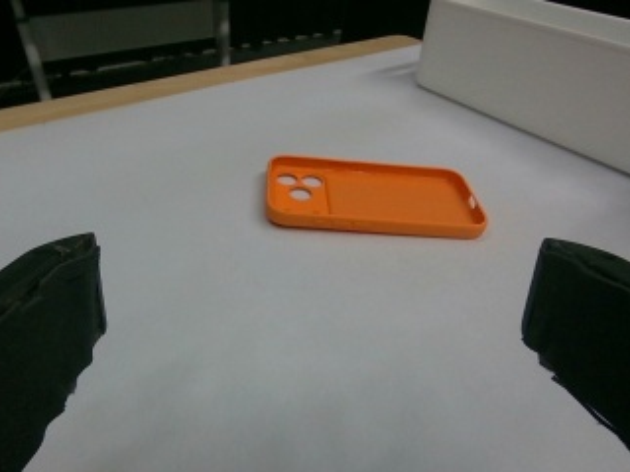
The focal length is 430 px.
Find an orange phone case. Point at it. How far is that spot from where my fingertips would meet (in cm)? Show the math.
Where the fingertips would meet: pixel (312, 261), depth: about 11.2 cm
Orange phone case: pixel (329, 193), depth: about 31.6 cm
Ahead = object depth - fingertip depth = 31.6 - 11.2 = 20.4 cm
Right of the fingertips: about 3.2 cm
Down from the fingertips: about -3.8 cm
Total distance = sqrt(ahead^2 + right^2 + down^2) = sqrt(20.4^2 + 3.2^2 + (-3.8)^2) = 21.0 cm
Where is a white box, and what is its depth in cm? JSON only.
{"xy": [575, 73], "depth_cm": 36.0}
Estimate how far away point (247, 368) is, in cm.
20.4
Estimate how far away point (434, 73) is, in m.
0.464
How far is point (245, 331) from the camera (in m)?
0.221
